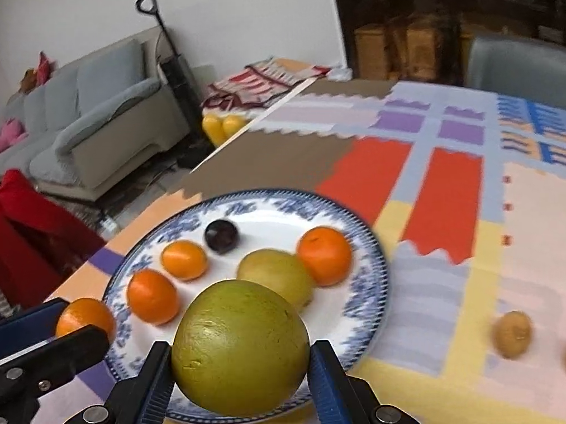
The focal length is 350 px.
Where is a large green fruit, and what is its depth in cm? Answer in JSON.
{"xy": [240, 351], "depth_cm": 9.6}
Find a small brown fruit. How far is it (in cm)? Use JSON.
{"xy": [513, 331], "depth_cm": 14.7}
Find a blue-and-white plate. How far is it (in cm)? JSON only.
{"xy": [346, 314], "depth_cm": 20.6}
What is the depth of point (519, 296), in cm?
18.0
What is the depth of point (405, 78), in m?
1.09
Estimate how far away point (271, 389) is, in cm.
9.8
